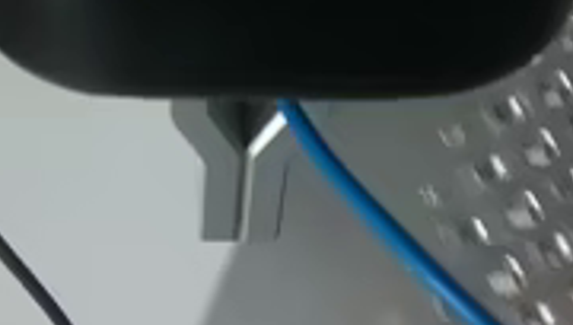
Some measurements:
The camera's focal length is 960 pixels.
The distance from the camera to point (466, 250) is 0.262 m.
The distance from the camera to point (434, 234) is 0.266 m.
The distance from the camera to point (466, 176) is 0.273 m.
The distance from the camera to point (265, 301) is 0.264 m.
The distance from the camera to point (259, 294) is 0.266 m.
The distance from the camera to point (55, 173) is 1.114 m.
